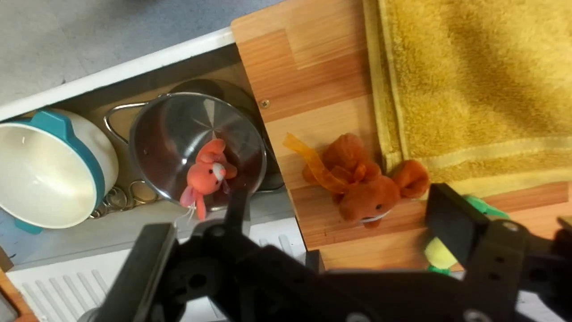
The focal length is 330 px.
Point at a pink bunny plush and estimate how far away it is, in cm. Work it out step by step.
Pixel: (211, 170)
Edge pixels: (185, 207), (223, 155)
Span in the image = sqrt((223 - 185)^2 + (207 - 155)^2) = 64 px
True span ≈ 6.6 cm
Distance = focal length * true span / span in the image = 330 * 6.6 / 64 = 34.0 cm
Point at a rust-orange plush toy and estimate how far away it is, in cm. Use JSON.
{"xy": [368, 192], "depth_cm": 21.6}
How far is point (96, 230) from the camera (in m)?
0.37
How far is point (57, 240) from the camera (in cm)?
37.3
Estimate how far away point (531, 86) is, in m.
0.20
